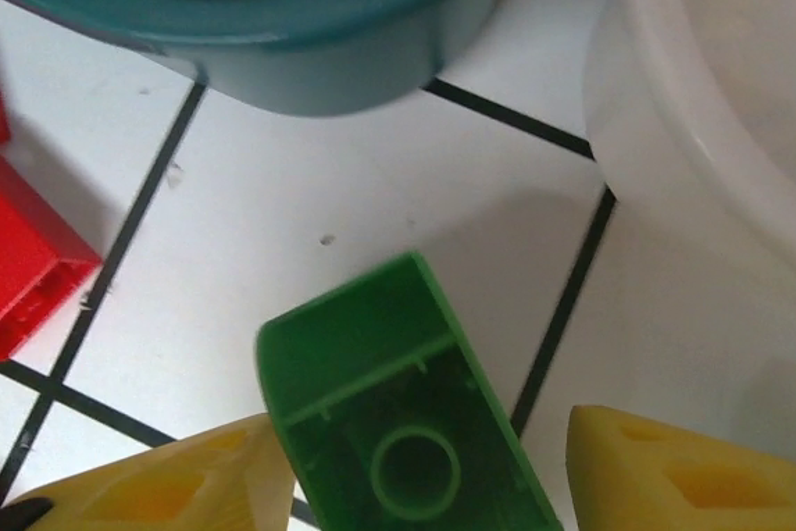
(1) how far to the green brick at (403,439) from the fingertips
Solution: 1.3 cm
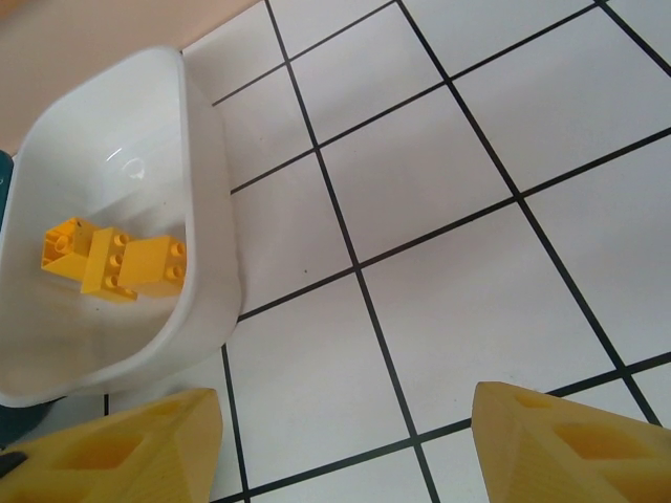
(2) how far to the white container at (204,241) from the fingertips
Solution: 16.3 cm
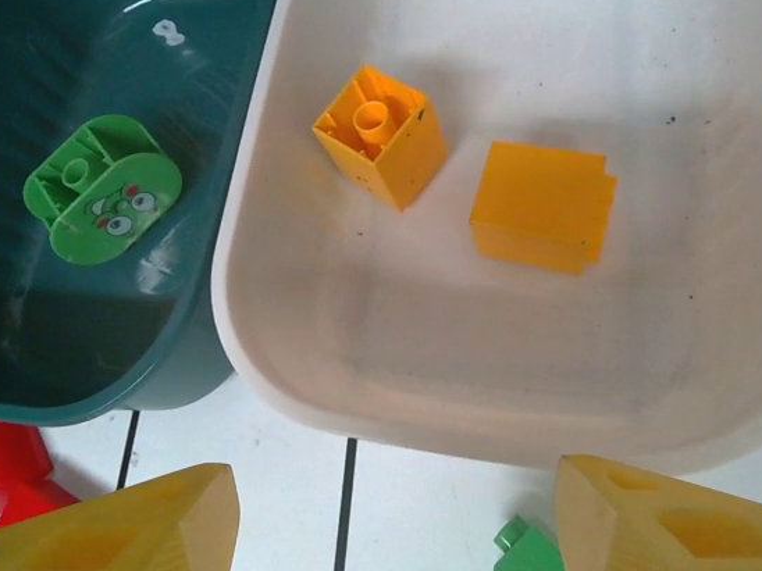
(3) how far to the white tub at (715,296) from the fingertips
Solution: 14.1 cm
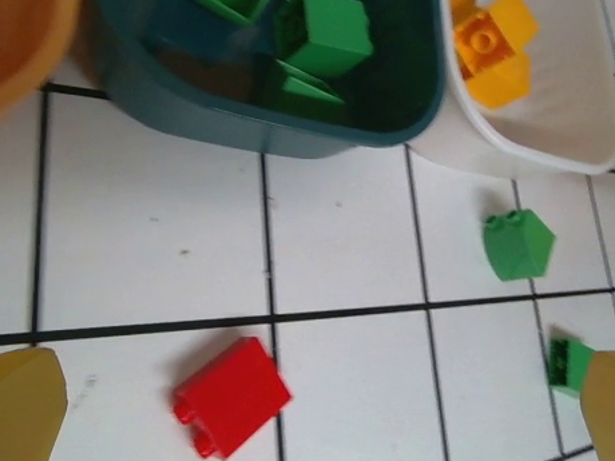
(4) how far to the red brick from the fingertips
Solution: 13.4 cm
